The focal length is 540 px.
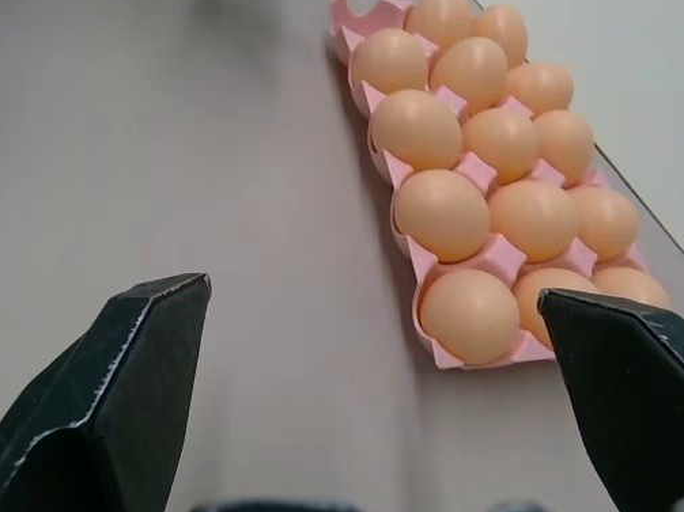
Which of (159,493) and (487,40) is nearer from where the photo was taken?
(159,493)

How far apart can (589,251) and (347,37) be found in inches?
6.64

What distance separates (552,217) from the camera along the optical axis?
0.244 meters

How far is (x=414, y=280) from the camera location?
0.854 ft

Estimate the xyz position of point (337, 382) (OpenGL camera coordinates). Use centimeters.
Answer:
(-0.1, -5.1, -21.5)

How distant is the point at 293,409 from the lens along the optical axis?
7.96 inches

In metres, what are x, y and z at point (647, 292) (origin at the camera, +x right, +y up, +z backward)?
(0.141, -0.017, -0.246)

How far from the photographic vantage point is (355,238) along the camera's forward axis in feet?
0.856

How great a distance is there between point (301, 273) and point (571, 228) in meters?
0.126

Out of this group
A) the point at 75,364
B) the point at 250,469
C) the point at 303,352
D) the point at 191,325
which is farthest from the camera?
the point at 303,352

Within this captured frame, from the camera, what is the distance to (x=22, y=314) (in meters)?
0.190

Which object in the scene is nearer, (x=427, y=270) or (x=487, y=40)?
(x=427, y=270)

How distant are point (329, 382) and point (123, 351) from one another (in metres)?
0.156

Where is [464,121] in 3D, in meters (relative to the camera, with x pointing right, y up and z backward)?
(0.067, 0.073, -0.292)

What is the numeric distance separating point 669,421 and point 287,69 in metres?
0.284

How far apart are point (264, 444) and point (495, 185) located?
16.7 centimetres

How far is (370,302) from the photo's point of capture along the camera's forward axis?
9.58 inches

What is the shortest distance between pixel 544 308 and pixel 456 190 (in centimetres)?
13.3

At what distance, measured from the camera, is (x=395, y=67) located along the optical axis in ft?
0.884

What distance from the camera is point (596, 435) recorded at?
8.4 cm

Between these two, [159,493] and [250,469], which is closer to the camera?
[159,493]

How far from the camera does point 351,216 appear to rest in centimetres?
26.8

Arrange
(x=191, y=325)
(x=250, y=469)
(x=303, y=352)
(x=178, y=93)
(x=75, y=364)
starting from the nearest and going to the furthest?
(x=75, y=364) → (x=191, y=325) → (x=250, y=469) → (x=303, y=352) → (x=178, y=93)
